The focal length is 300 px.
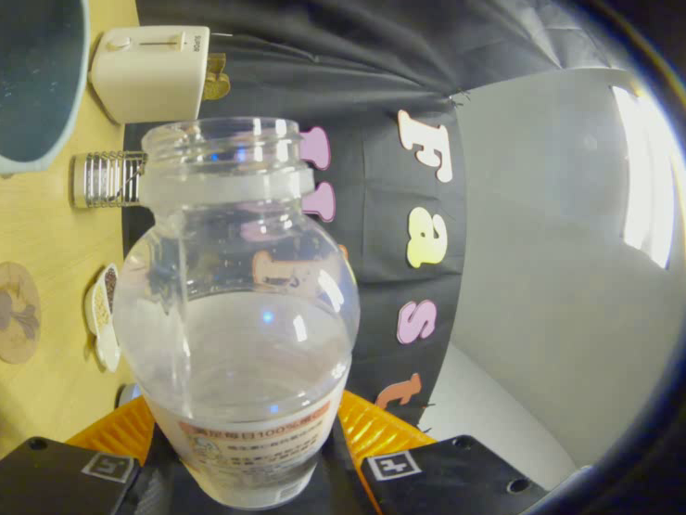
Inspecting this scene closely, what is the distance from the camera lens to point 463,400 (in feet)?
5.071

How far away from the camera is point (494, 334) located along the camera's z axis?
1.735 meters

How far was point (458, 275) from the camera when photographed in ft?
4.520

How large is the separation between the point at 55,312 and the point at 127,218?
0.536 meters

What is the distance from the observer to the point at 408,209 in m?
1.141

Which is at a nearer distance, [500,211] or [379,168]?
[379,168]

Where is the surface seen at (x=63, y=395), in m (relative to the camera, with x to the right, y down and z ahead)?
(-0.237, 0.148, 0.157)

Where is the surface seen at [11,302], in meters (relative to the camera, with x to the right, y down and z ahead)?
(-0.218, 0.036, 0.109)

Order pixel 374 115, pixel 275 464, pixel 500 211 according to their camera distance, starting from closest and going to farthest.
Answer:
pixel 275 464 < pixel 374 115 < pixel 500 211

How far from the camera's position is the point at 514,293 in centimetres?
156.3

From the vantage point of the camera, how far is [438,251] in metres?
1.269

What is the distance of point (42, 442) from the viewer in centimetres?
3.9

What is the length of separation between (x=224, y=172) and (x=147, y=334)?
0.153 ft

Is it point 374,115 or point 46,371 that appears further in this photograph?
point 374,115

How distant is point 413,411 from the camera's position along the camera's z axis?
4.186 feet

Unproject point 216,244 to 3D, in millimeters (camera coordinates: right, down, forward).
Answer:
(-27, -3, 62)

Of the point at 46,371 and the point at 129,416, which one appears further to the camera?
the point at 46,371

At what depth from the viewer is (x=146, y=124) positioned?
1.995ft

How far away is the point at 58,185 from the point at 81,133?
111 millimetres

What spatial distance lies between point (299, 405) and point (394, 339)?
113.2 cm

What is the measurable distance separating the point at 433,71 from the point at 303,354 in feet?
4.491

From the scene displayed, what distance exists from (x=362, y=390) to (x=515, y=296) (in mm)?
1111

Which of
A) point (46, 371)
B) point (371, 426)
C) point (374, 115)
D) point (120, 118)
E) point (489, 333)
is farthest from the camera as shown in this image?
point (489, 333)
